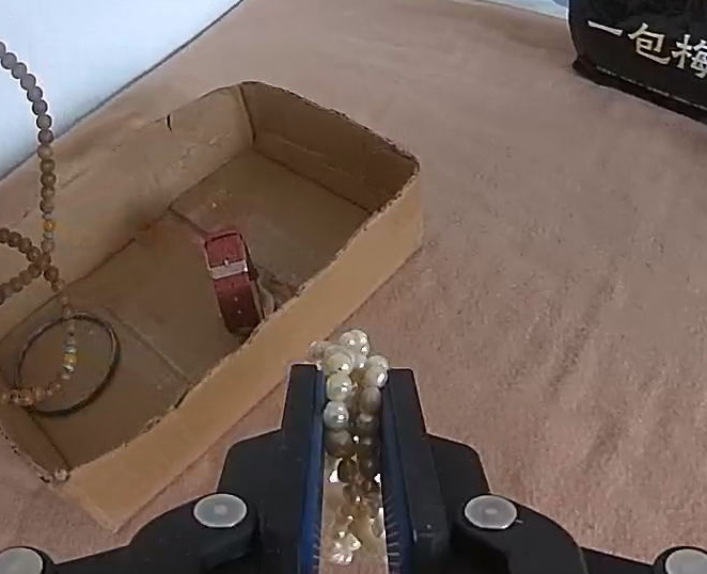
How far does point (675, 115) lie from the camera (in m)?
0.465

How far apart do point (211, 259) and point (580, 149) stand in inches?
10.89

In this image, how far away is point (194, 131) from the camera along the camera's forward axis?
17.03 inches

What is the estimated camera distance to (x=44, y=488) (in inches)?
12.54

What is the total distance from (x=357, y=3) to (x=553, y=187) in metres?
0.314

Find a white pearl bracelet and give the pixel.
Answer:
(347, 377)

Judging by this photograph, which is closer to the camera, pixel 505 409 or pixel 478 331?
pixel 505 409

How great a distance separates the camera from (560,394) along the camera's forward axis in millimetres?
325

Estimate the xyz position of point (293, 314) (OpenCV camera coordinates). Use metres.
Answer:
(-0.029, 0.013, 0.313)

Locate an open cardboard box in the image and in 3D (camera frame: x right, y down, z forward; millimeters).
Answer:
(334,292), at (-10, 3, 338)

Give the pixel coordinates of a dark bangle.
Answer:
(112, 336)

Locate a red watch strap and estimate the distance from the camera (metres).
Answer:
(233, 287), 0.328 metres

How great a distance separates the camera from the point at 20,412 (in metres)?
0.335

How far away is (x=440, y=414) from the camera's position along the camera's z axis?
326 millimetres

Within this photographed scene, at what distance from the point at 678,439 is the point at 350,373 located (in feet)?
0.798

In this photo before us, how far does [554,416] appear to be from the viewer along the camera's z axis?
317 millimetres

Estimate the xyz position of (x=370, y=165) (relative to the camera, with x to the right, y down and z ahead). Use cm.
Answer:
(1.0, -7.3, 39.5)

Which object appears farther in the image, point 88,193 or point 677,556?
point 88,193

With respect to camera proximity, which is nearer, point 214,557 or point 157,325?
point 214,557

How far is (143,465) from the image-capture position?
0.282 meters

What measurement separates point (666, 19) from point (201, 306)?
1.277 feet
